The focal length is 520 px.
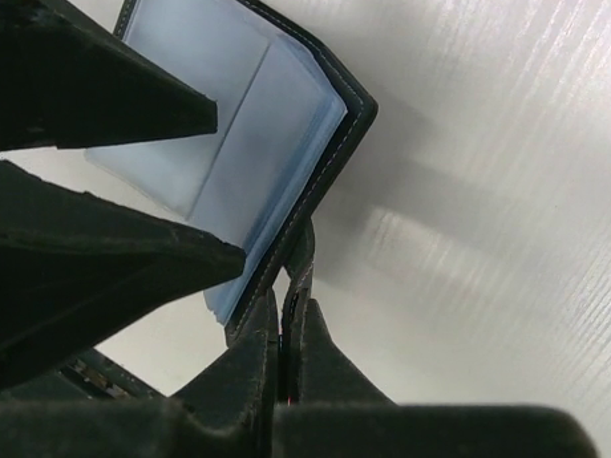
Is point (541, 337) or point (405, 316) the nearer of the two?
point (541, 337)

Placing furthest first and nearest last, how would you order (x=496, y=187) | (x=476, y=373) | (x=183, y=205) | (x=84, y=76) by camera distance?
1. (x=183, y=205)
2. (x=476, y=373)
3. (x=496, y=187)
4. (x=84, y=76)

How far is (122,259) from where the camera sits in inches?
5.31

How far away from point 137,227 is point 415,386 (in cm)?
15.0

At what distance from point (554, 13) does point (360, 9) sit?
6.8 cm

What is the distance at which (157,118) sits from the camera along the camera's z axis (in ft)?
0.623

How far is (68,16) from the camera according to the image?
0.154 meters

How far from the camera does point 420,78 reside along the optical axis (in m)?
0.195

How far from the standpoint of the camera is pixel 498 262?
0.656 ft

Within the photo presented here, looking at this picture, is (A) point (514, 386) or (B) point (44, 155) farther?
(B) point (44, 155)

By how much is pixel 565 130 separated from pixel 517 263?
51 millimetres

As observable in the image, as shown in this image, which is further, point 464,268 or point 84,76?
point 464,268

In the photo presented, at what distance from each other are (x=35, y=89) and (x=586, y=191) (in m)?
0.188

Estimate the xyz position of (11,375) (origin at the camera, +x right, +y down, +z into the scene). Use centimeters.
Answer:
(-7.8, 3.9, 13.7)

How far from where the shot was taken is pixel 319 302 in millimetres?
235

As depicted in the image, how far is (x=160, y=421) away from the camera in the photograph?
0.035m

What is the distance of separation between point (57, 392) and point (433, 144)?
0.277 m

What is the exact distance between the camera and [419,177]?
0.204 m

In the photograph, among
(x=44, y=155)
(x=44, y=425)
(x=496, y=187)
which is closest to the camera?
(x=44, y=425)

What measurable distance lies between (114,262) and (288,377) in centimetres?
6.7

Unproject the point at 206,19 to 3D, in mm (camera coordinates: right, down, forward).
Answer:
(-40, -85, 214)

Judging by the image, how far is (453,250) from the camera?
0.206m

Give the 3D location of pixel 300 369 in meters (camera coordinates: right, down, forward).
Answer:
(-0.001, 0.025, 0.091)
